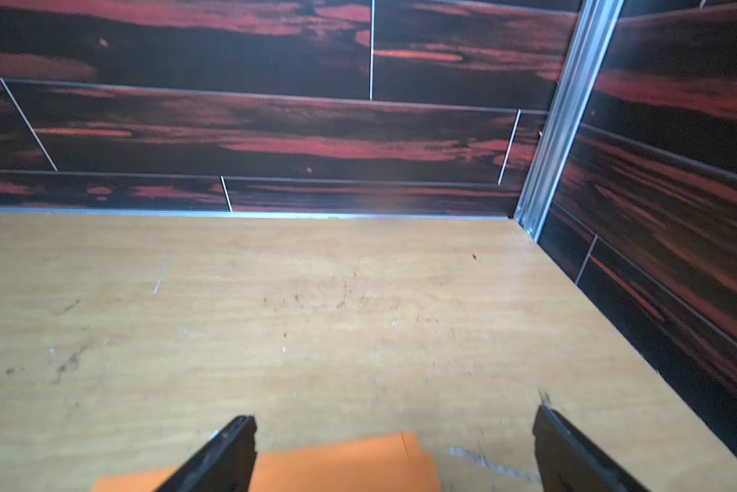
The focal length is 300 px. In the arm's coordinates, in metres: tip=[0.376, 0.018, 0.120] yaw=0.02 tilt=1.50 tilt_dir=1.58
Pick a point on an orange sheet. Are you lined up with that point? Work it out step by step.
Orange sheet: at (370, 481)
Where the gripper would land if lowered straight down: below the image
Offset right in the image ≈ -0.005 m
Offset up in the image ≈ 0.034 m
Image right, in the arm's axes = (cos(yaw), sin(yaw)) = (cos(0.02), sin(0.02)) = (1.000, 0.020)
Image up, in the arm's axes = (-sin(yaw), cos(yaw)) = (-0.020, 1.000)
Move = offset right × image right + offset up × image up = -0.005 × (1.000, 0.020) + 0.034 × (-0.020, 1.000) = (-0.006, 0.034) m
Goal = tip + move = (0.376, 0.018) + (-0.006, 0.034) = (0.370, 0.052) m
Length of the move = √((-0.006)² + 0.034²) = 0.035 m
Lined up (within 0.02 m)? 0.035 ≥ 0.02, so no
